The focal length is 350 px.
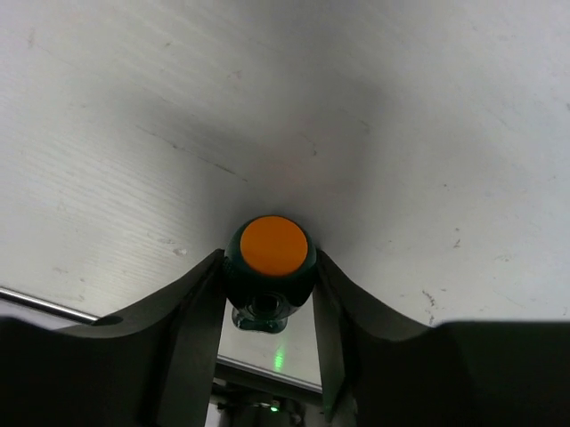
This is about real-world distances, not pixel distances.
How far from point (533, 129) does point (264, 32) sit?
7.8 cm

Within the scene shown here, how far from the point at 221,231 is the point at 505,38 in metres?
0.11

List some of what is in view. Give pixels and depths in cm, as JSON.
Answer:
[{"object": "screwdriver", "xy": [267, 267], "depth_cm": 11.3}]

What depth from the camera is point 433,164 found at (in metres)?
0.11

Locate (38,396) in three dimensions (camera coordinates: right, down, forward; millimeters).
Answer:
(-24, 17, 34)

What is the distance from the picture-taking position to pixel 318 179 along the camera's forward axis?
11.6 centimetres

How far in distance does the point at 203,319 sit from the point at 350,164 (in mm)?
64

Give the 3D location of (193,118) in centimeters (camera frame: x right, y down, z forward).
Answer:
(-2.7, -3.0, 10.3)

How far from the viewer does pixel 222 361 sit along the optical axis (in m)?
0.11

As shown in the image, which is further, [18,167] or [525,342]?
[18,167]

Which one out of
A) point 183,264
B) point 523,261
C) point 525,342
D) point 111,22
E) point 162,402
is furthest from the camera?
point 183,264

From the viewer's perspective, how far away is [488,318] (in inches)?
7.10

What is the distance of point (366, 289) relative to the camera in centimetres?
16.4

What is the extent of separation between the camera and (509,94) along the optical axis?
90 mm

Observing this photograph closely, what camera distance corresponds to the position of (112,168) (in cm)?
12.1

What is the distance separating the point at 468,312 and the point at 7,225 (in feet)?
0.72

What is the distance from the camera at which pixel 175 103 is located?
0.10 metres

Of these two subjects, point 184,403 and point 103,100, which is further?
point 103,100
